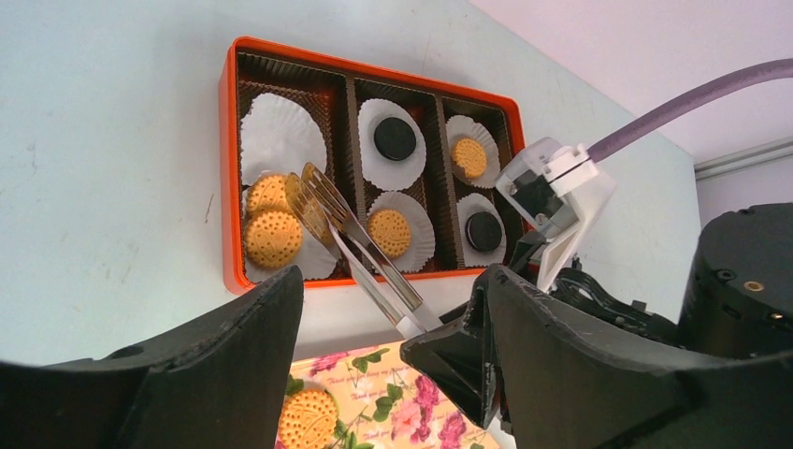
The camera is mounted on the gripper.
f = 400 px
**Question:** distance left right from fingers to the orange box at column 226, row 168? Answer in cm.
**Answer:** 13.9 to the left

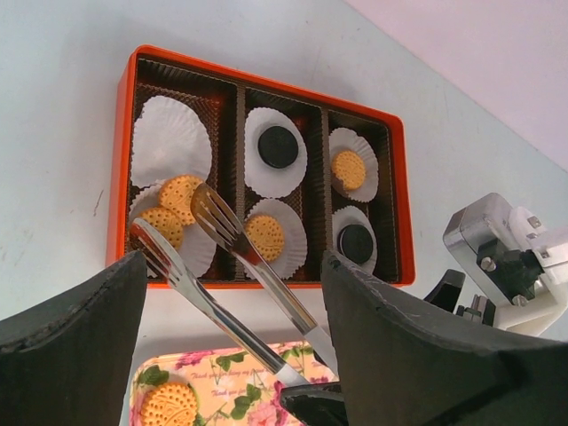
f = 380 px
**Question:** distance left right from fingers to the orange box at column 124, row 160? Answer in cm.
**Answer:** 9.2 to the left

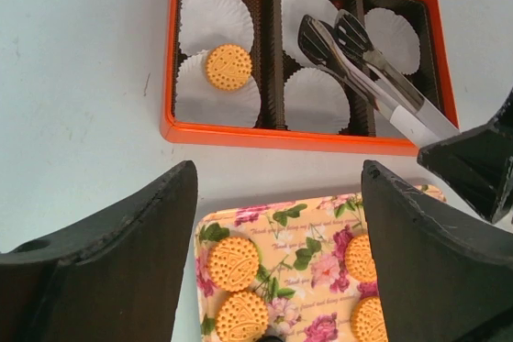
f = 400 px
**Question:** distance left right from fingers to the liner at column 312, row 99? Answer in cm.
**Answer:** 3.5 to the right

